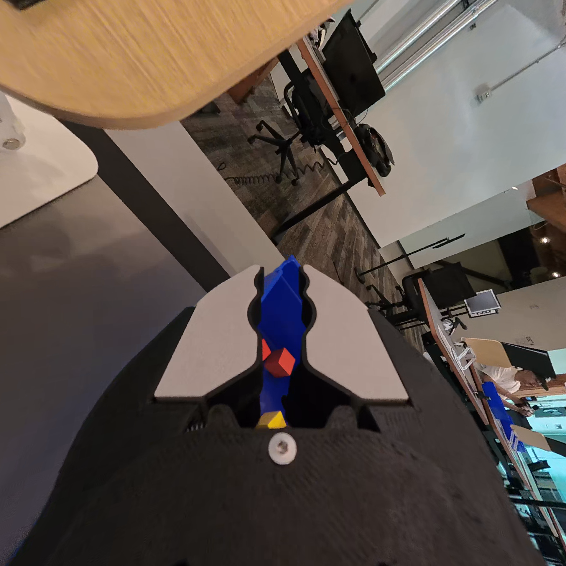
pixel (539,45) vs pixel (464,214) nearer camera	Pixel (539,45)
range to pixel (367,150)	1.3 meters
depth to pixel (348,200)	4.4 meters
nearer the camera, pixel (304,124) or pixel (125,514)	Pixel (125,514)
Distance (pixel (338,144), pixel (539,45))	3.6 meters
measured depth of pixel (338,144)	1.3 meters
